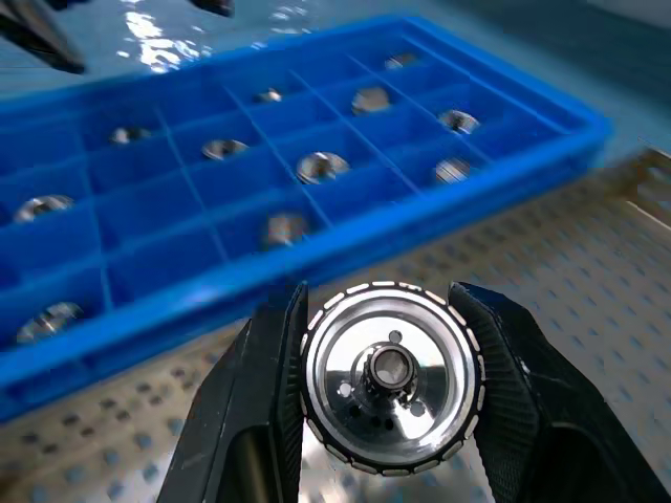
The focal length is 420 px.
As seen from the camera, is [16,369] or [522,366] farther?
[16,369]

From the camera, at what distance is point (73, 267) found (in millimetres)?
193

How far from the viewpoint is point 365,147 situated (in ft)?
0.855

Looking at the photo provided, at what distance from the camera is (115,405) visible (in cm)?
18.1

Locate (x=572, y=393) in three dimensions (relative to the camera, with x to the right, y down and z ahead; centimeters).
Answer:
(3.8, 2.2, 6.2)

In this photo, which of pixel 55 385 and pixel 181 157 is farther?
pixel 181 157

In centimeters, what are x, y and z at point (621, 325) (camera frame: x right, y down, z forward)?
(15.5, 3.9, 21.3)

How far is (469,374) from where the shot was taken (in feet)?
0.252

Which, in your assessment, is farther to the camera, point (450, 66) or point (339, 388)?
point (450, 66)

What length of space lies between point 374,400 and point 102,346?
0.378 feet

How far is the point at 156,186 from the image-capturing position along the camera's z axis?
23.8 centimetres

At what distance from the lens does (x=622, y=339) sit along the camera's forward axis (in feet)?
0.683

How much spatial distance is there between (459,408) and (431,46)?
33.0 cm

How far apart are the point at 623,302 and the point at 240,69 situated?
0.971ft

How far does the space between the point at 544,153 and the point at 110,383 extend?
247mm

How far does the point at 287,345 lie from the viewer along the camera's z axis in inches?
2.93

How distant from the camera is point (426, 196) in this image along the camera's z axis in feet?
0.668

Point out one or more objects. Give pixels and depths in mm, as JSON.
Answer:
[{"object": "shiny metal roller", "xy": [390, 379], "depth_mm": 77}]
